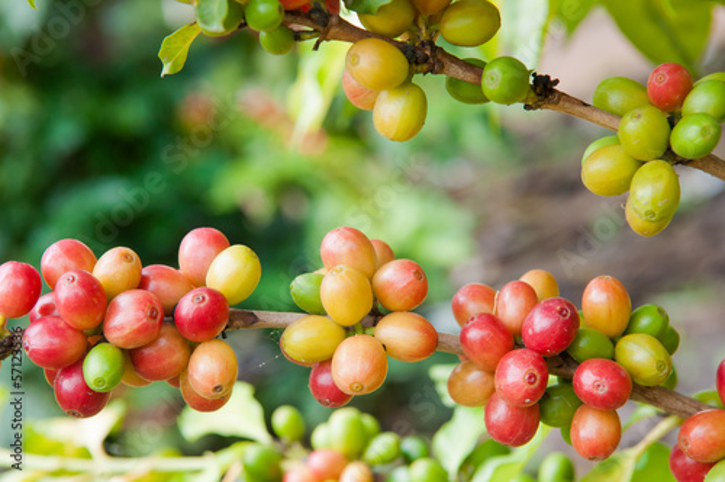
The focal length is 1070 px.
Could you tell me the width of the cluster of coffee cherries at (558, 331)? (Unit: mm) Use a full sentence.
The cluster of coffee cherries at (558, 331) has a width of 48 mm.
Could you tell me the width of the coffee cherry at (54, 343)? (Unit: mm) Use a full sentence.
The coffee cherry at (54, 343) has a width of 14 mm.
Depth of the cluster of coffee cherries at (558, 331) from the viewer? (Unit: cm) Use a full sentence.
From the lens, the cluster of coffee cherries at (558, 331) is about 24 cm away.
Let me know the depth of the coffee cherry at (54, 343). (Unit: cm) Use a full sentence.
The distance between the lens and the coffee cherry at (54, 343) is 24 cm.
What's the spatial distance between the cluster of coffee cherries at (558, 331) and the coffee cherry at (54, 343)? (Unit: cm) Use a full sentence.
The cluster of coffee cherries at (558, 331) and the coffee cherry at (54, 343) sit about 11 cm from each other.
